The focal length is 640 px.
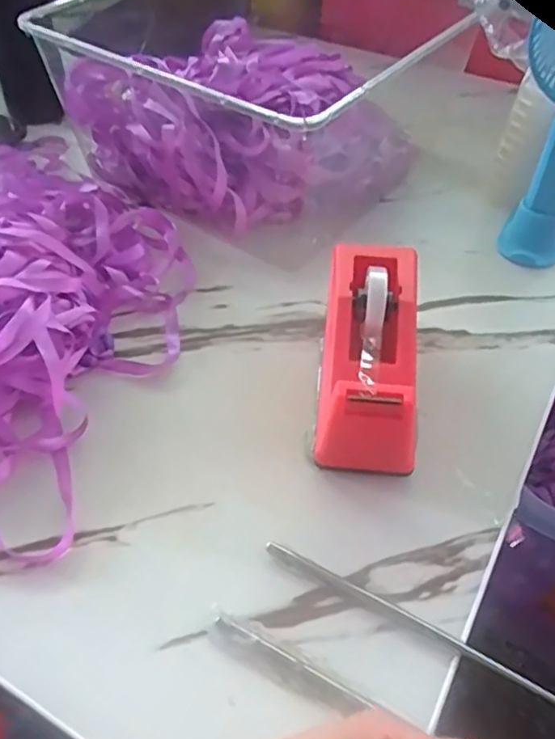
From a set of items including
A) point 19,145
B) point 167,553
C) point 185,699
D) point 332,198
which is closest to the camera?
point 185,699

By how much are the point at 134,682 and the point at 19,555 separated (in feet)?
0.333

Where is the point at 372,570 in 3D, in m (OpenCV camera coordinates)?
(0.053, 0.113, 0.359)

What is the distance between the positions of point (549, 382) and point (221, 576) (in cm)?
26.5

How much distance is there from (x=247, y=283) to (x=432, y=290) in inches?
5.89

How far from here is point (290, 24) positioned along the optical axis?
33.95 inches

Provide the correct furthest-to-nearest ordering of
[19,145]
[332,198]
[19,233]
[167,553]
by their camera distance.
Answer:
[19,145] → [332,198] → [19,233] → [167,553]

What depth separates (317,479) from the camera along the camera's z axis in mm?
398

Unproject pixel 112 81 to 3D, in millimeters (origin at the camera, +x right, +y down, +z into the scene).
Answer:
(-148, -259, 573)

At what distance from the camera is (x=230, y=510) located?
383mm

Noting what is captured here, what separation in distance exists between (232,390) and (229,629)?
16.7 centimetres

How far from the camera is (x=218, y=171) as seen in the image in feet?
1.698

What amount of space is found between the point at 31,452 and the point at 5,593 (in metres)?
0.089

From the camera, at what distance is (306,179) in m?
0.548

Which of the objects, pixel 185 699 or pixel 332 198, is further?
pixel 332 198

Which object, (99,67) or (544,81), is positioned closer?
(544,81)

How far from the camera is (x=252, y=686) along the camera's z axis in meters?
0.318

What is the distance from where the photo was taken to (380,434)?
370 millimetres

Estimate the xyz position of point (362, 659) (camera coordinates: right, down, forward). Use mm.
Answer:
(44, 149, 328)

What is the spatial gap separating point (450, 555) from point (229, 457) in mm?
146

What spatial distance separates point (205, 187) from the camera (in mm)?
527

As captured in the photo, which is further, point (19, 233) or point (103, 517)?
point (19, 233)

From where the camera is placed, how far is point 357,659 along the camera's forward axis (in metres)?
0.329
